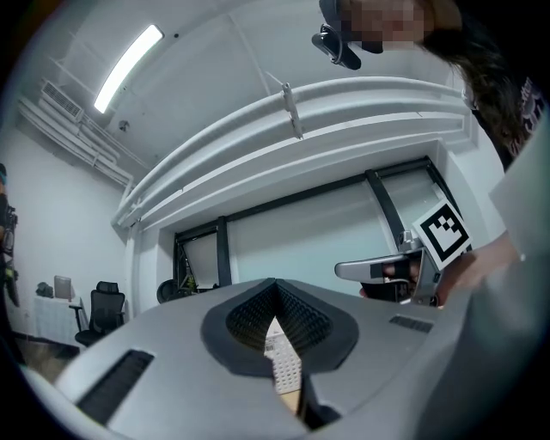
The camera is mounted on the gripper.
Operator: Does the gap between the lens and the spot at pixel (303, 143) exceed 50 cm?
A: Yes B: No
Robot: A
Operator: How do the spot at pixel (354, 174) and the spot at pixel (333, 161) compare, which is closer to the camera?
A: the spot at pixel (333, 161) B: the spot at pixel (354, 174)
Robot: A
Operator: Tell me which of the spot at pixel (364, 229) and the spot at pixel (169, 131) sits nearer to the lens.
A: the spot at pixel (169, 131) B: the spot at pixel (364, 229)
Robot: B
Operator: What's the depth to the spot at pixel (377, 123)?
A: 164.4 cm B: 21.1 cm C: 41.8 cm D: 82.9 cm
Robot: D
